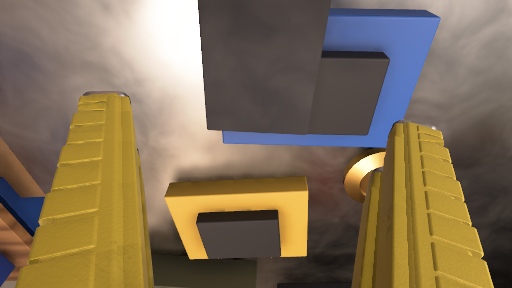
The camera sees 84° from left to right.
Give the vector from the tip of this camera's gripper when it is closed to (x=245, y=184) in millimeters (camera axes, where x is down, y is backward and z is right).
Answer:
(52, -215, -15)

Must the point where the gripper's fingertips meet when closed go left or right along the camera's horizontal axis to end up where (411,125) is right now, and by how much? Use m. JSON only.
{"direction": "right", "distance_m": 0.069}

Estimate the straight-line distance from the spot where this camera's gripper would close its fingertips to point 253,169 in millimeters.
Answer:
217

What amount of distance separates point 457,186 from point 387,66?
6.23 inches

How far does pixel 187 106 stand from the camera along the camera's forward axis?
1.014 ft

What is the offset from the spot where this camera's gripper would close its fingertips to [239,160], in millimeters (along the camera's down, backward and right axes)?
(21, -206, -23)

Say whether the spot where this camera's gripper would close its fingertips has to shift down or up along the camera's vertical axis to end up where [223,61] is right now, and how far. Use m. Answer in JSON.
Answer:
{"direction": "up", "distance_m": 0.062}

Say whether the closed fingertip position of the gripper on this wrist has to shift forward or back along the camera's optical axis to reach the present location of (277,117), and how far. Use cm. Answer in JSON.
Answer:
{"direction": "forward", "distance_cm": 9.7}

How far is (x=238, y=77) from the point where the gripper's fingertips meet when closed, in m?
0.093

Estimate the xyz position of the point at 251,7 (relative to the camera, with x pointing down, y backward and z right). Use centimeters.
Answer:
(-9.2, -19.3, -0.3)

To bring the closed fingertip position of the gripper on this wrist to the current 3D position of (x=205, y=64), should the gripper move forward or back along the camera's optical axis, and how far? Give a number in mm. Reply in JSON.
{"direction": "forward", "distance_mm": 71}

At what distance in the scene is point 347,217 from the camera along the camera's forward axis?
41.2cm

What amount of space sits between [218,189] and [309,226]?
159mm

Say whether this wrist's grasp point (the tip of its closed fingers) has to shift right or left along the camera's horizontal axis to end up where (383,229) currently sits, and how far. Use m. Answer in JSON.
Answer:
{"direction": "right", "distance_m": 0.038}

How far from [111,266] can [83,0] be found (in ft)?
0.880

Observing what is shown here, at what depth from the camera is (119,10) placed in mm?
252

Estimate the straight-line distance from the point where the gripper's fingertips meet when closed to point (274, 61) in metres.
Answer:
0.092

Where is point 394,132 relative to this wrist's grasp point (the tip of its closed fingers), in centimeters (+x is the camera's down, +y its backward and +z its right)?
(-0.4, 1.9, 6.0)

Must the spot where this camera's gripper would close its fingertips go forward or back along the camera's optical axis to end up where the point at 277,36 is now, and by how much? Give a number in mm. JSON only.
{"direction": "forward", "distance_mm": 57}

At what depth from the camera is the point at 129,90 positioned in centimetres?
30.0
